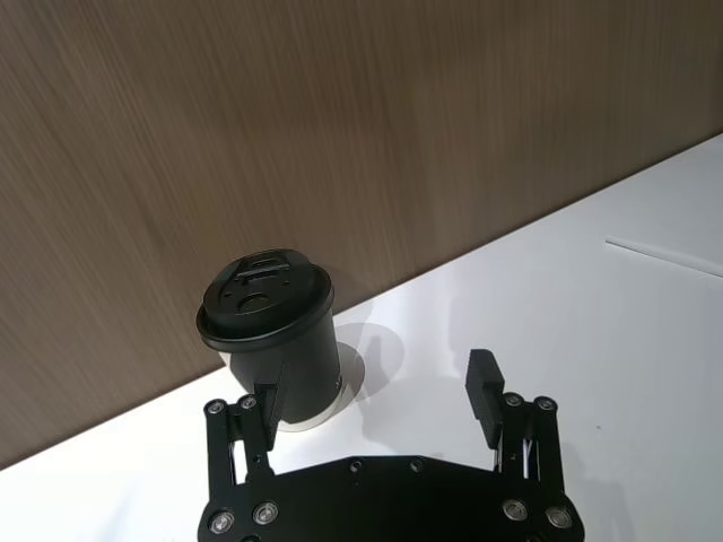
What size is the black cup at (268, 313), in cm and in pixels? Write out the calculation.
Actual size ~ 11.4 cm
Edges: (224, 269), (340, 385)
Size in the image = sqrt((340 - 224)**2 + (385 - 269)**2) = 164 px
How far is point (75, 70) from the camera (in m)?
0.270
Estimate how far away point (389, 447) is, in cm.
28.2
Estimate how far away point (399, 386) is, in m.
0.326
